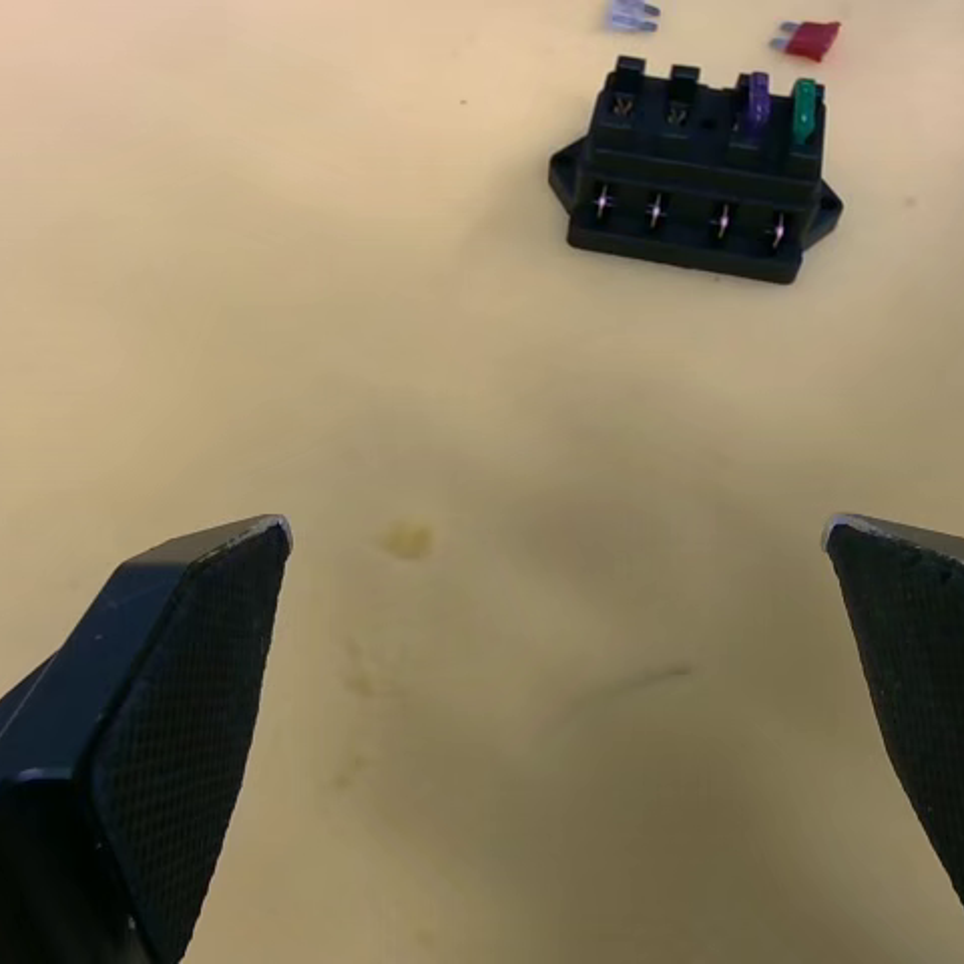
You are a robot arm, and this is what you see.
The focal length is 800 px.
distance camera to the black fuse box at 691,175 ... 198 millimeters
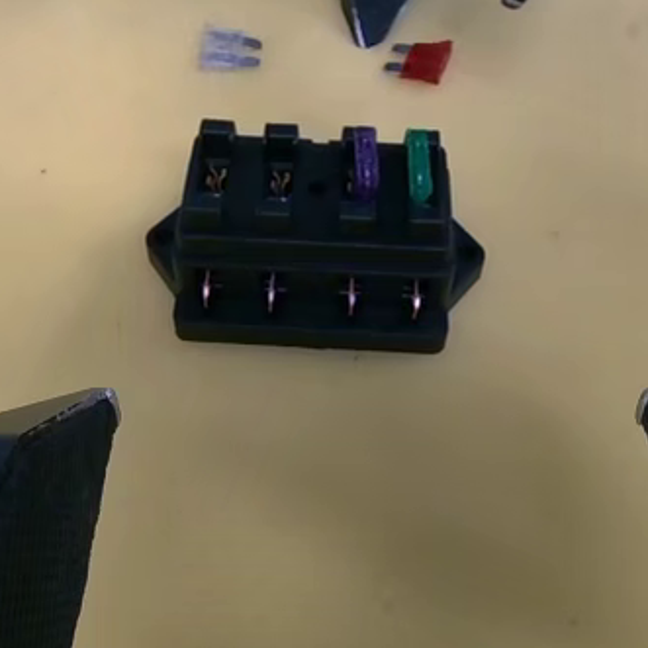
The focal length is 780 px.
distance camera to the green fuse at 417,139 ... 176 millimeters
